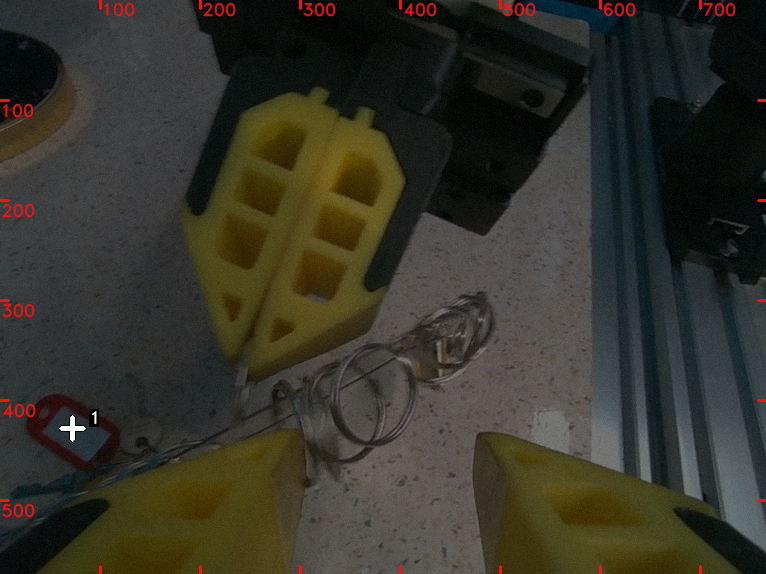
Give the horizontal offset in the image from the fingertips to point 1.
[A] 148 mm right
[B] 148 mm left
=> B
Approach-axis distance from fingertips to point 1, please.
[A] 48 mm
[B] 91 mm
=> B
